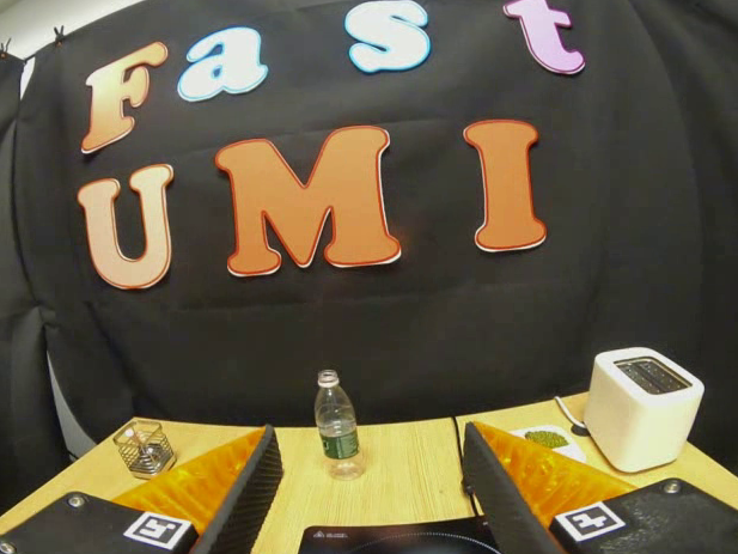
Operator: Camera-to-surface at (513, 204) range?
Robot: About 0.774 m
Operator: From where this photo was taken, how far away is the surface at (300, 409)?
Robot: About 0.853 m
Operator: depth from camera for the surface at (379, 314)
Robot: About 0.817 m
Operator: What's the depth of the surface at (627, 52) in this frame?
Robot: About 0.695 m
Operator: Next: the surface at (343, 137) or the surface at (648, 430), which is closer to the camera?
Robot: The surface at (648, 430)
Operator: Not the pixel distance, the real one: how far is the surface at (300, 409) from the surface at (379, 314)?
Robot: About 0.327 m
